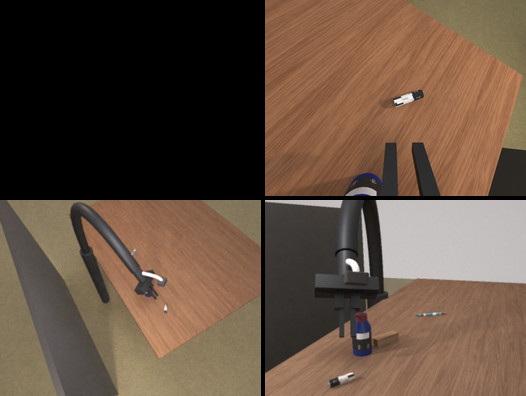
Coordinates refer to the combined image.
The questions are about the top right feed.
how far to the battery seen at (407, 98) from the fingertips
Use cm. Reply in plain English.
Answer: The straight-line distance between the gripper tips and the battery seen at (407, 98) is 8.6 cm.
